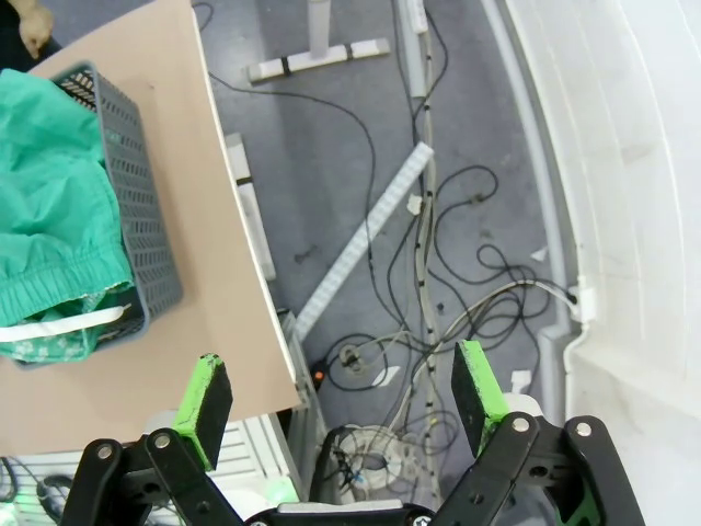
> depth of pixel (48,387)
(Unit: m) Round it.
0.47 metres
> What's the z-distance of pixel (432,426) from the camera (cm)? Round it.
144 centimetres
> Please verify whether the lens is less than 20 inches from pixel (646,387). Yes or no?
No
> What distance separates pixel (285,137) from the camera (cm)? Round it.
132 centimetres
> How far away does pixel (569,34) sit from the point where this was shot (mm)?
959 millimetres
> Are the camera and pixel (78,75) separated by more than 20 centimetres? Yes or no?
Yes
